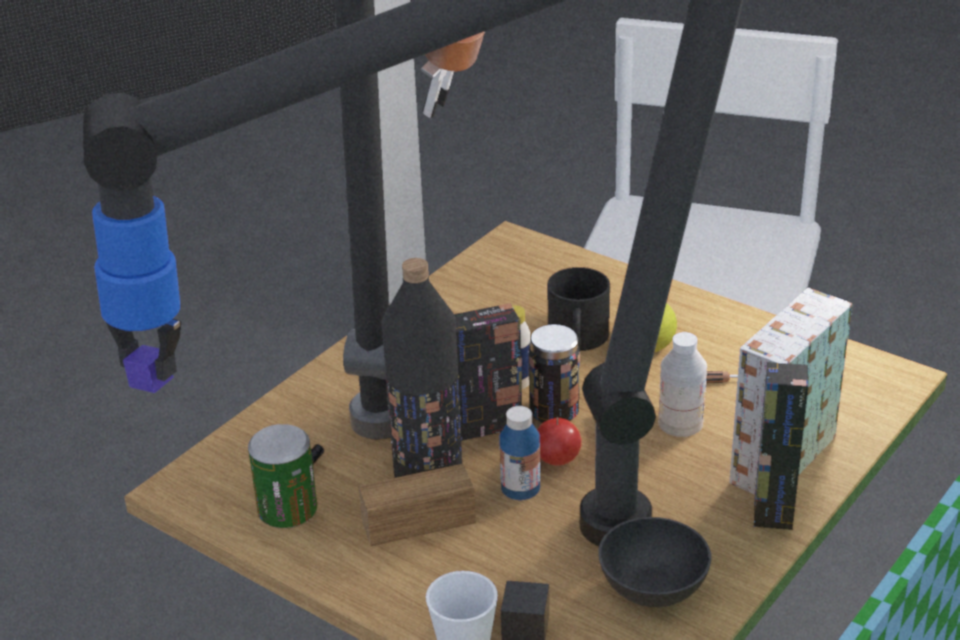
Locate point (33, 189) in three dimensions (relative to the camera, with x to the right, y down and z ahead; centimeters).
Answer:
(-124.1, -36.3, 423.9)

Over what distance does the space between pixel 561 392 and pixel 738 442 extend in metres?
0.25

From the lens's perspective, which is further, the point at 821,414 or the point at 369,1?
the point at 821,414

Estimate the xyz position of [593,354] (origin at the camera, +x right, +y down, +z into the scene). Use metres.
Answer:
(0.160, 0.049, 2.145)

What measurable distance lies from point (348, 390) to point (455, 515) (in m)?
0.32

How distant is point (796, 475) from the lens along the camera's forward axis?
1783 millimetres

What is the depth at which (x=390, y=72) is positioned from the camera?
3.25 m

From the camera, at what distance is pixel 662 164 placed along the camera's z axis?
1.56 m

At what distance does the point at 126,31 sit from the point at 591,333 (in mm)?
2856

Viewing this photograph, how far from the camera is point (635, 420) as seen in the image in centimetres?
171.1

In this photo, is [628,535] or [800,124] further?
[800,124]

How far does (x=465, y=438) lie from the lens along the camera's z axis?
1992 millimetres

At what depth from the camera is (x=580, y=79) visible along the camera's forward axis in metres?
4.72

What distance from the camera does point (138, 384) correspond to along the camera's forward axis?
1.57 meters

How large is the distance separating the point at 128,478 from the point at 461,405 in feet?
4.70

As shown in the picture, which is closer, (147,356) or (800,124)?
(147,356)

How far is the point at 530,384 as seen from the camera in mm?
1997
